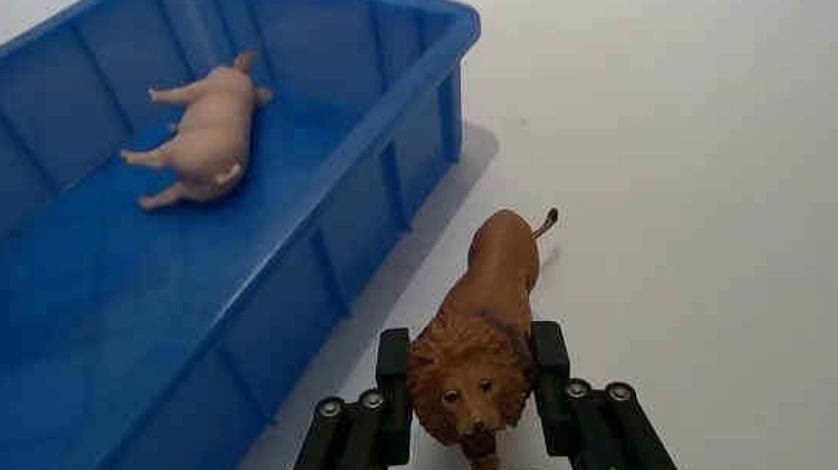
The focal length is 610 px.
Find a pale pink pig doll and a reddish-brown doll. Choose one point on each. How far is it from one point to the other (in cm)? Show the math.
Pale pink pig doll: at (200, 129), depth ≈ 27.2 cm
Reddish-brown doll: at (495, 275), depth ≈ 17.7 cm
Gap in the image plane ≈ 13.5 cm
Depth gap = 27.2 − 17.7 = 9.5 cm
Straight-line distance = √(gap in the image plane² + depth gap²) = √(13.5² + 9.5²) = 16.5 cm
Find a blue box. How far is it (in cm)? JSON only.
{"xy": [320, 28], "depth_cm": 29.2}
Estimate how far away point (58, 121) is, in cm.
27.3
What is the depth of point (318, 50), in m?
0.302
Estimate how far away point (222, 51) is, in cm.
33.4
